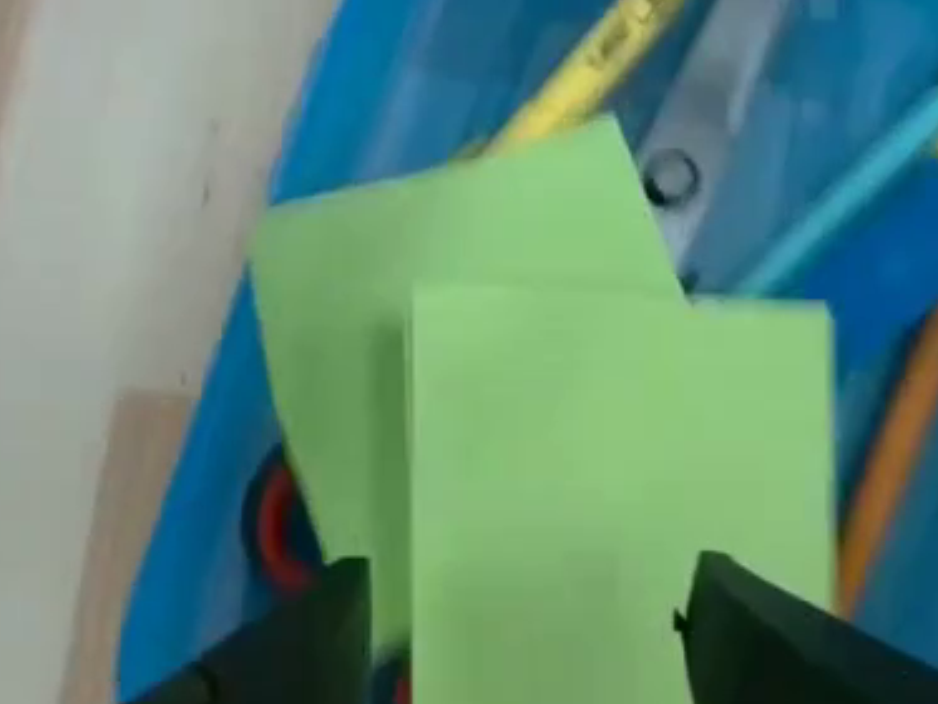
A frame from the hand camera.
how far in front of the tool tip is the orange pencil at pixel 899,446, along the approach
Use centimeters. About 5.9 cm, forward only.
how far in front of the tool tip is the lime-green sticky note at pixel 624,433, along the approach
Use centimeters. About 2.3 cm, forward only.
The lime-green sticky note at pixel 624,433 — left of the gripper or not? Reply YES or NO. NO
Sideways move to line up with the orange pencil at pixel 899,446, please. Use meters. 0.080 m to the right, more or less.
